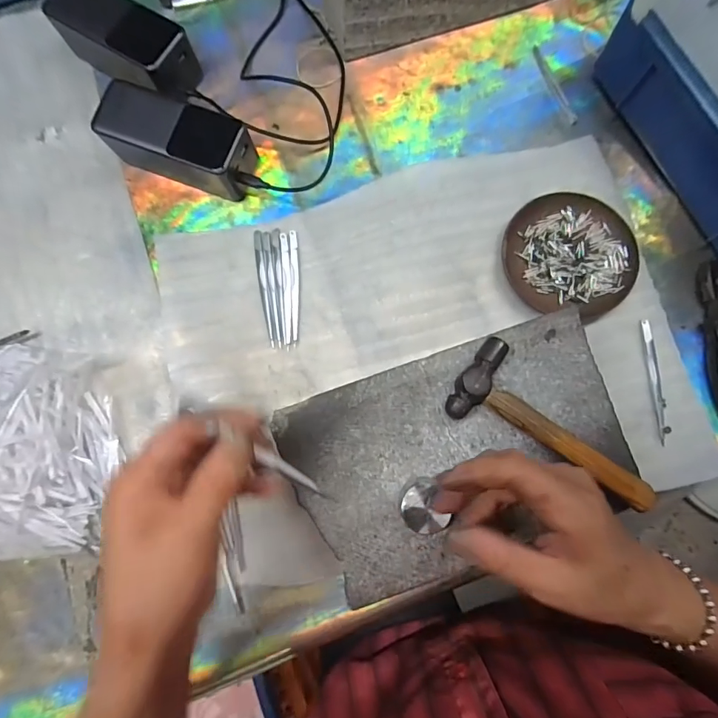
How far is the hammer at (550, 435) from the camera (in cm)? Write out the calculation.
Edge pixels: (483, 342), (650, 509)
Physical size parallel to the image plane ≈ 16.9 cm
Apparent size = √((650 − 483)² + (509 − 342)²) = 236 px
Focal length ≈ 420 px
Distance = focal length × physical size / apparent size = 420 × 16.9 / 236 = 30.1 cm
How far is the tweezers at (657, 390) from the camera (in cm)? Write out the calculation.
Edge pixels: (642, 320), (665, 442)
Physical size parallel to the image plane ≈ 10.8 cm
Apparent size = √((665 − 642)² + (442 − 320)²) = 124 px
Distance = focal length × physical size / apparent size = 420 × 10.8 / 124 = 36.6 cm
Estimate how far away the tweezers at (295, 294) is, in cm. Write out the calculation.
Edge pixels: (294, 230), (297, 342)
Physical size parallel to the image plane ≈ 10.3 cm
Apparent size = √((297 − 294)² + (342 − 230)²) = 112 px
Distance = focal length × physical size / apparent size = 420 × 10.3 / 112 = 38.6 cm
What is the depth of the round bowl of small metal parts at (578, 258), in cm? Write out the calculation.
Edge pixels: (501, 256), (639, 256)
Physical size parallel to the image plane ≈ 12.5 cm
Apparent size = 639 − 501 = 138 px
Distance = focal length × physical size / apparent size = 420 × 12.5 / 138 = 38.0 cm
